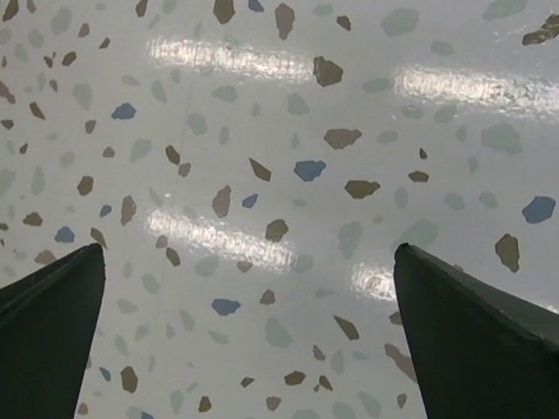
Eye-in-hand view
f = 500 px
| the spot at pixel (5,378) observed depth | 8.8 cm |
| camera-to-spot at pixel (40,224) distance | 36.5 cm |
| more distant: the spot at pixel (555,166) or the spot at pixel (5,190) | the spot at pixel (5,190) |
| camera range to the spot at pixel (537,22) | 25.0 cm |
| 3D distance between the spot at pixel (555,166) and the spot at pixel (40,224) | 33.6 cm |
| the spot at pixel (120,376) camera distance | 35.3 cm |
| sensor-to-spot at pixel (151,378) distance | 34.4 cm |
